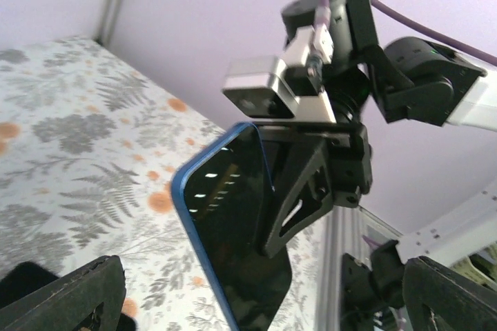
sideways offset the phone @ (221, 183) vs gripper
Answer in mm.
Best guess: 22 millimeters left.

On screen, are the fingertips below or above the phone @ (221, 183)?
The fingertips appear below the phone @ (221, 183) in the shot.

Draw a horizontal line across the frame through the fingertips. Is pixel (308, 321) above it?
No.

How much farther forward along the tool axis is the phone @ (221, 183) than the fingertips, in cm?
I'd say 6.5 centimeters.

